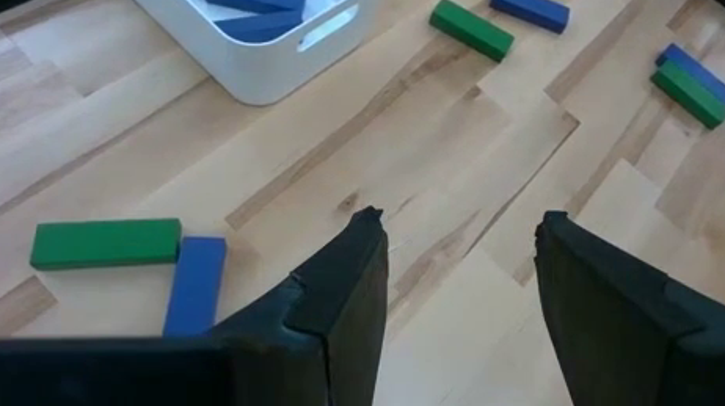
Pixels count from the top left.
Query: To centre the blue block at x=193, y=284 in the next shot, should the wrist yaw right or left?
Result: Left.
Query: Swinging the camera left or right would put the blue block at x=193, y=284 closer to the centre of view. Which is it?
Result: Left.
